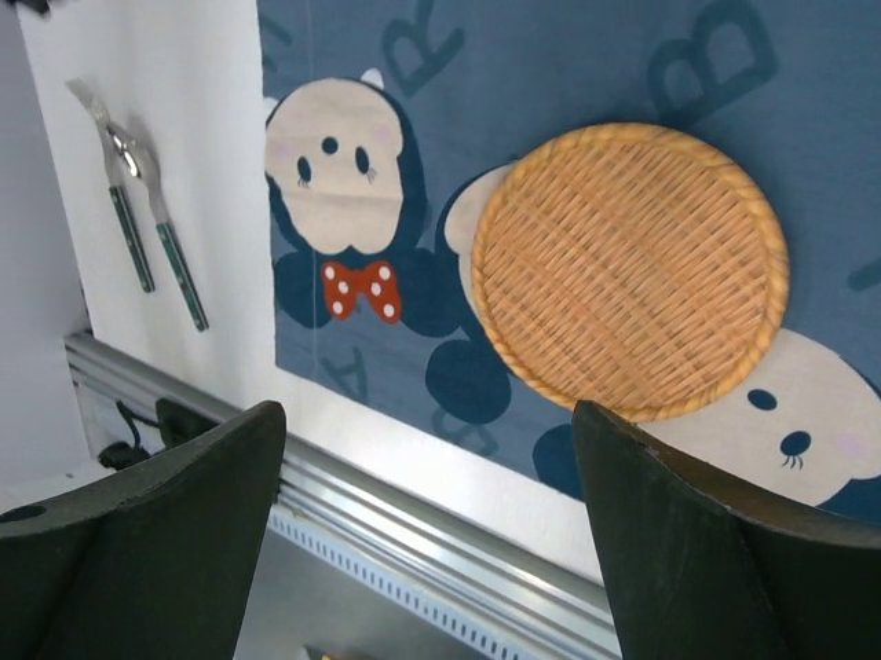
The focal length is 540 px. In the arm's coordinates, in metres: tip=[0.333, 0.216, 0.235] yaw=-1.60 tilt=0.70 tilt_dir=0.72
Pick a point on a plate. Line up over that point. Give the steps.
Plate: pixel (631, 268)
Spot straight below the gripper: (609, 255)
Offset right in the picture ≈ 0.013 m
Offset up in the picture ≈ -0.006 m
Picture right, in the arm's axes = (cos(yaw), sin(yaw)) = (cos(-1.60), sin(-1.60)) = (-0.029, -1.000)
Picture up, in the arm's axes = (-sin(yaw), cos(yaw)) = (1.000, -0.029)
Move = offset right × picture right + offset up × picture up = 0.013 × (-0.029, -1.000) + (-0.006) × (1.000, -0.029) = (-0.006, -0.013) m
Target = tip + move = (0.333, 0.216) + (-0.006, -0.013) = (0.327, 0.203) m
Distance to move = √((-0.006)² + (-0.013)²) = 0.014 m
Lined up already (within 0.02 m)? 0.014 < 0.02, so yes
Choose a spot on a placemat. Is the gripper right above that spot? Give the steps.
Placemat: pixel (549, 69)
Spot straight below the gripper: (609, 255)
Offset right in the picture ≈ -0.046 m
Offset up in the picture ≈ 0.103 m
Picture right, in the arm's axes = (cos(yaw), sin(yaw)) = (cos(-1.60), sin(-1.60)) = (-0.029, -1.000)
Picture up, in the arm's axes = (-sin(yaw), cos(yaw)) = (1.000, -0.029)
Move = offset right × picture right + offset up × picture up = -0.046 × (-0.029, -1.000) + 0.103 × (1.000, -0.029) = (0.104, 0.043) m
Target = tip + move = (0.333, 0.216) + (0.104, 0.043) = (0.437, 0.259) m
Distance to move = √(0.104² + 0.043²) = 0.113 m
Lined up (within 0.02 m)? 0.113 ≥ 0.02, so no
